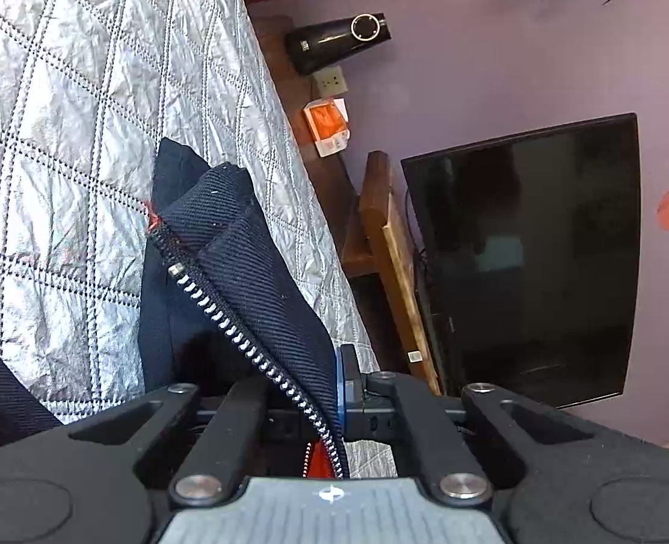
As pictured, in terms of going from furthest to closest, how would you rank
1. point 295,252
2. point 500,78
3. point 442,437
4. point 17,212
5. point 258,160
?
point 500,78 > point 295,252 > point 258,160 > point 17,212 > point 442,437

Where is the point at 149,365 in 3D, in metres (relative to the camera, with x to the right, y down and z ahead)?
(-0.084, 0.043, 0.190)

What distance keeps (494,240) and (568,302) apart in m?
0.344

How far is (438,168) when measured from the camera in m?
1.081

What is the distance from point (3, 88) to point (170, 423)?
155mm

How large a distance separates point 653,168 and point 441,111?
2.626 feet

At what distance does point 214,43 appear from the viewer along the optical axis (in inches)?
12.85

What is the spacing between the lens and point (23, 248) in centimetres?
14.1

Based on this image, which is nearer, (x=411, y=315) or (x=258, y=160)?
(x=258, y=160)

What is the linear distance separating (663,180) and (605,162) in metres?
0.557

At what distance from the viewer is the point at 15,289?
0.443ft

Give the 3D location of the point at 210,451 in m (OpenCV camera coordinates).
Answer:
(-0.021, 0.031, 0.071)

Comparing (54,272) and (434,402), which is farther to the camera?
(54,272)

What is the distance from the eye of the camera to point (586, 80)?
114.4 cm

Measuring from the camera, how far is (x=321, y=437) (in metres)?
0.099

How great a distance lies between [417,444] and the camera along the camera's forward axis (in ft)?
0.244

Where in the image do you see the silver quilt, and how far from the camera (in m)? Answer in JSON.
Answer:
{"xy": [19, 70], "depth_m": 0.142}

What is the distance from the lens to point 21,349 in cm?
13.3
